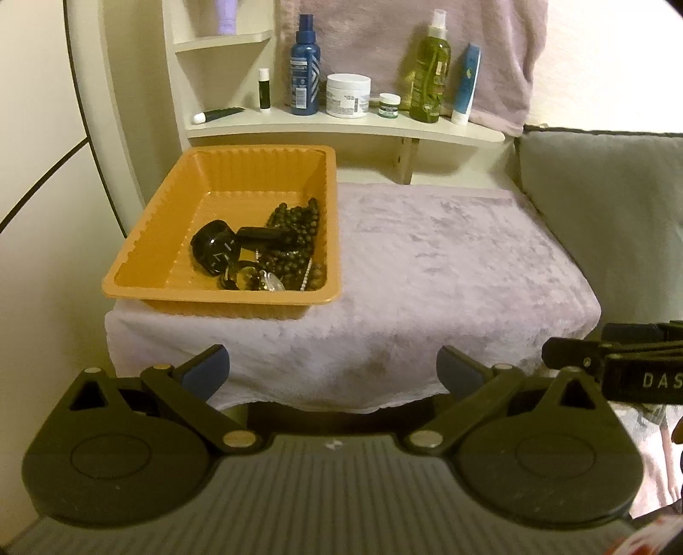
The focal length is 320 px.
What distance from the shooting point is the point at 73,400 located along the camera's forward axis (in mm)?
59

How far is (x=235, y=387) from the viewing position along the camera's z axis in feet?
1.04

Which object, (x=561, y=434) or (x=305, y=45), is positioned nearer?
(x=561, y=434)

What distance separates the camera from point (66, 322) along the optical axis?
0.37 m

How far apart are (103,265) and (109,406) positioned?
55.5cm

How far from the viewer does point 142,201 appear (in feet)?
1.70

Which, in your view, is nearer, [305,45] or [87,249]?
[305,45]

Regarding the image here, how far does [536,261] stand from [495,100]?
276mm

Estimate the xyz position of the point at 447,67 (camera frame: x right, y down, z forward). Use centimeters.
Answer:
(16.1, -29.0, 36.5)

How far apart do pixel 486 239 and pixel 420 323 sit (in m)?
0.18

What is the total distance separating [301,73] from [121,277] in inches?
13.00

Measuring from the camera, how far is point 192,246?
0.31m

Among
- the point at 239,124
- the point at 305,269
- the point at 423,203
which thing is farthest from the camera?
the point at 423,203

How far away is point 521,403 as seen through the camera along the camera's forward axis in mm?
74

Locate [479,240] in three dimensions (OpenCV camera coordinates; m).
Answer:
(0.190, -0.042, 0.385)

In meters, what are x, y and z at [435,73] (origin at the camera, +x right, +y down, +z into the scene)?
(0.141, -0.277, 0.368)

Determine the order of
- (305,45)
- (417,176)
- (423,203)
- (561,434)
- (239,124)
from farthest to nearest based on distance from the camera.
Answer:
(417,176), (423,203), (239,124), (305,45), (561,434)

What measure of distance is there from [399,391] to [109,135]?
57.7 cm

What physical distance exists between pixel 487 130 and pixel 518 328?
32.5 cm

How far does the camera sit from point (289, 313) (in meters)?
0.28

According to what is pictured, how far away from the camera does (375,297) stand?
30.7 centimetres

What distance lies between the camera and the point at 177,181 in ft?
1.11

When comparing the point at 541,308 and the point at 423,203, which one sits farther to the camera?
the point at 423,203
